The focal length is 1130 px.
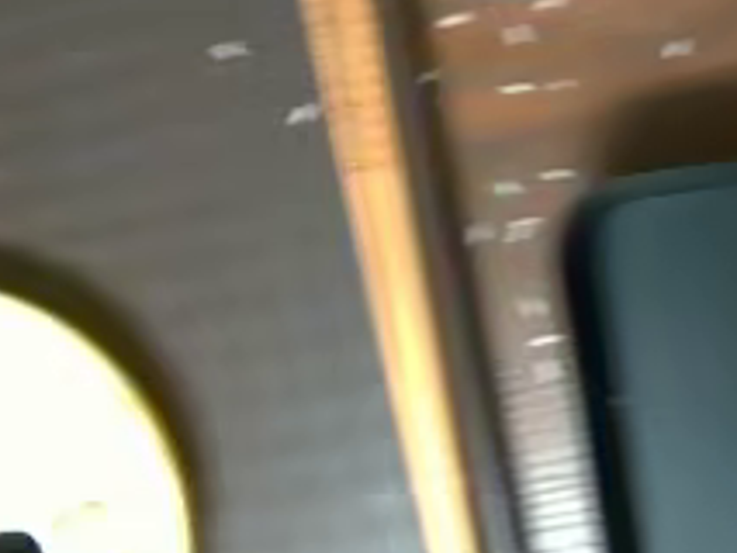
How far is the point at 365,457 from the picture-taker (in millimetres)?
410

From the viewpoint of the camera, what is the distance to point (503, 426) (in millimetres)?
396

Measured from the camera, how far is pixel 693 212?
0.362 metres

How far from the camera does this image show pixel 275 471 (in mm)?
422

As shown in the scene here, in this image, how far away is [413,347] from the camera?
39.7 centimetres

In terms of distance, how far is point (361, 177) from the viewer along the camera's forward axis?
0.396 metres

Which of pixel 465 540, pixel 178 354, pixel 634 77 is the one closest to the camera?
pixel 634 77

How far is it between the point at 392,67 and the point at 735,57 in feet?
0.380

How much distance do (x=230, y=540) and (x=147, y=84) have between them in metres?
0.168

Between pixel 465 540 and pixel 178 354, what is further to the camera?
pixel 178 354

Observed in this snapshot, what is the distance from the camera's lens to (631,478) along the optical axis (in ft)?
1.251

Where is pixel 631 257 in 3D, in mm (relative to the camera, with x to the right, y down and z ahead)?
(89, -6, 370)

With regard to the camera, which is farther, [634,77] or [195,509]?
[195,509]

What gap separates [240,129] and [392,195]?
6.0 cm

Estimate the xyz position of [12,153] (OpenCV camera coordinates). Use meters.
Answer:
(-0.125, -0.045, 0.439)

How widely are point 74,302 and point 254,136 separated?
3.67 inches

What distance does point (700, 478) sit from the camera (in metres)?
0.374

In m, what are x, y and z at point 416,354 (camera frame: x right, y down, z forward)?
(0.019, 0.027, 0.397)

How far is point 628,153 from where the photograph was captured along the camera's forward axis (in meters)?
0.369

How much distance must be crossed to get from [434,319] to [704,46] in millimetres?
131

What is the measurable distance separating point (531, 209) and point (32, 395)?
0.194 m

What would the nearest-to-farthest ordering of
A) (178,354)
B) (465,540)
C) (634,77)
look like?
1. (634,77)
2. (465,540)
3. (178,354)
